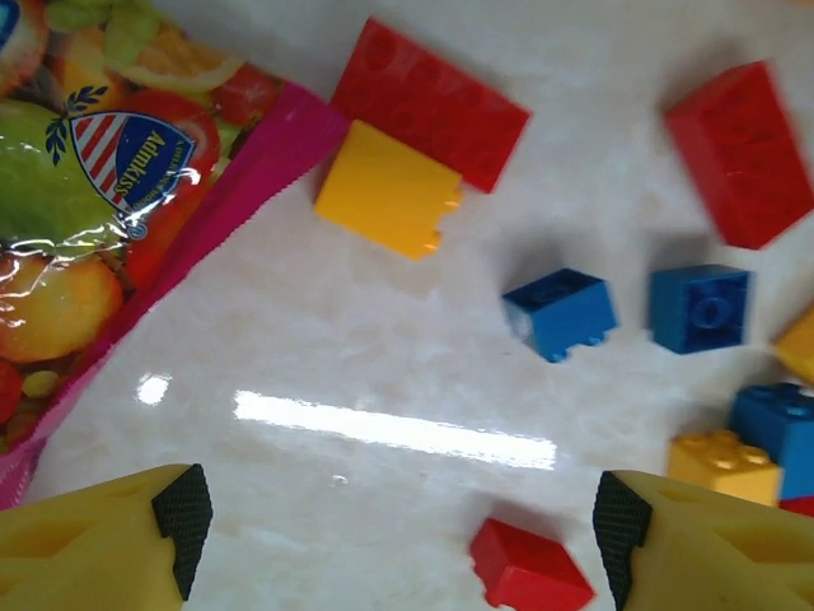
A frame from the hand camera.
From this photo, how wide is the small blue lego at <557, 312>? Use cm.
approx. 3.8 centimetres
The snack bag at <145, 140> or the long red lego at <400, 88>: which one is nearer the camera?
the snack bag
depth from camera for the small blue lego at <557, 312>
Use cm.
approx. 18.0 centimetres
